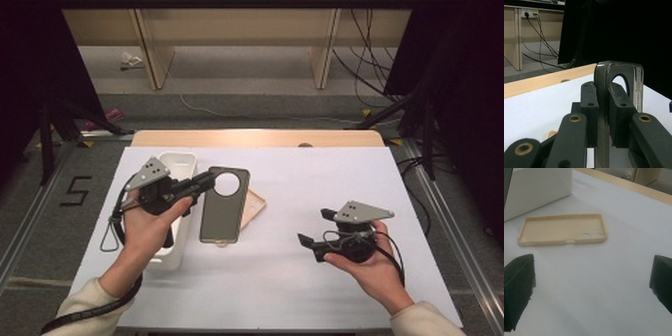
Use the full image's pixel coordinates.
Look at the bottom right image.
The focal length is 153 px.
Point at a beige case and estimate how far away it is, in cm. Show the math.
Pixel: (563, 229)
Edge pixels: (520, 232), (605, 227)
Span in pixels = √((605 − 520)² + (232 − 227)²) = 85 px
Physical span ≈ 16.9 cm
Depth = focal length × physical span ÷ span in pixels = 153 × 16.9 ÷ 85 = 30.4 cm
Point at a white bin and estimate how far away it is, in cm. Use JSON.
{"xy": [535, 189], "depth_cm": 33.1}
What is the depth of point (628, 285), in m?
0.215
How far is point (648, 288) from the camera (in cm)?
21.0
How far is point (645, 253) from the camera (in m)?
0.253
